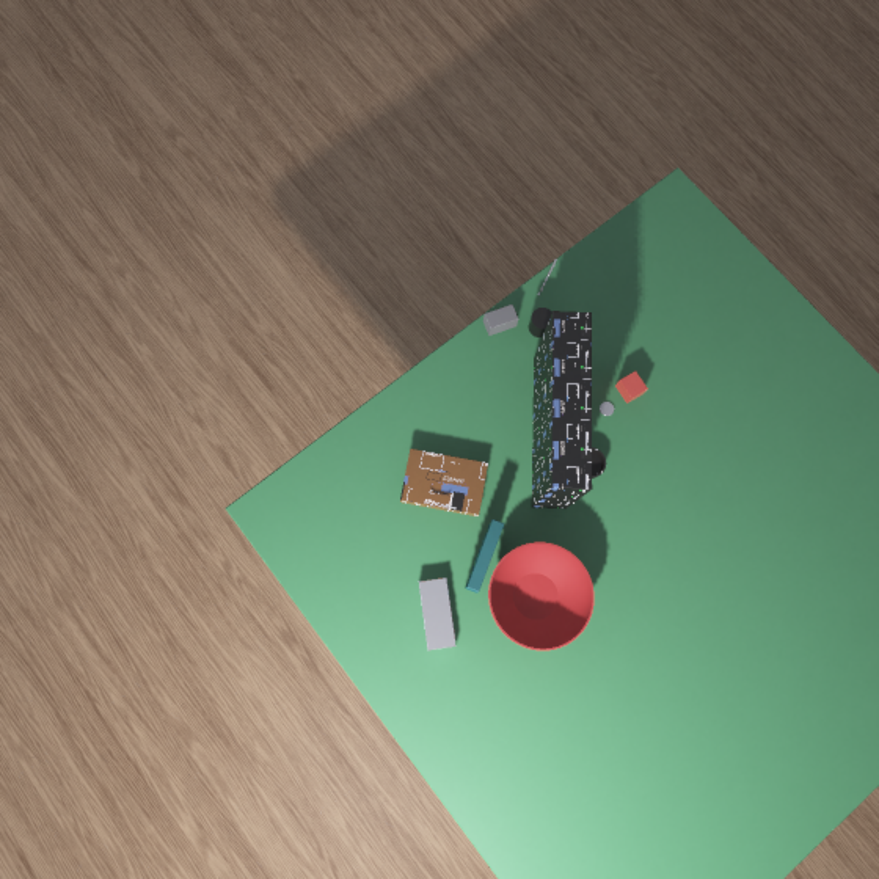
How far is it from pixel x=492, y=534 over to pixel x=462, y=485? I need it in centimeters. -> About 9.0 cm
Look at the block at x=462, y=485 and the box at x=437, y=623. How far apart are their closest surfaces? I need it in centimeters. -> About 8.9 cm
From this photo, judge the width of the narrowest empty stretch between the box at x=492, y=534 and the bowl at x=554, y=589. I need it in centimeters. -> About 0.8 cm
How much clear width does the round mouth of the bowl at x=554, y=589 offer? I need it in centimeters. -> About 13.0 cm
